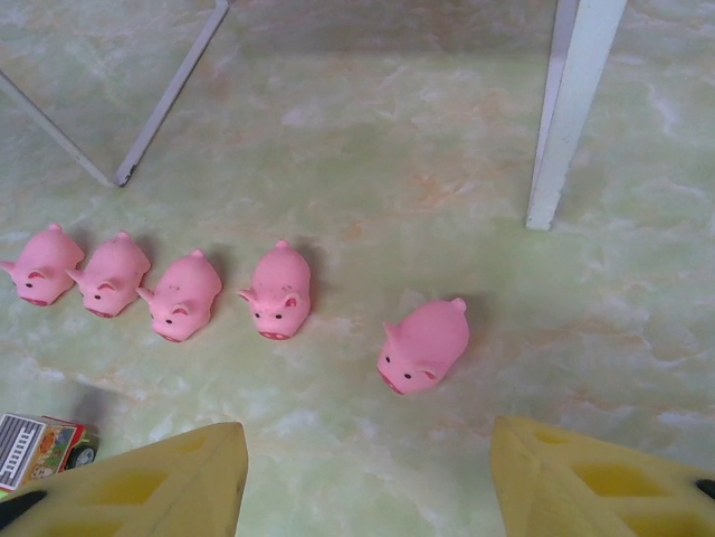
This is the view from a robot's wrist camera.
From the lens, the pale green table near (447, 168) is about twenty-six centimetres away.
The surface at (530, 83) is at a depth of twenty-eight centimetres.
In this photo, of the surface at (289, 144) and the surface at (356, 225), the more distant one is the surface at (289, 144).
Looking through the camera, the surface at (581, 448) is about seven centimetres away.
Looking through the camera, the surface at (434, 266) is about twenty-three centimetres away.
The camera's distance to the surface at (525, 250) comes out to twenty-three centimetres.
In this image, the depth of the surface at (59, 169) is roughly thirty-three centimetres.
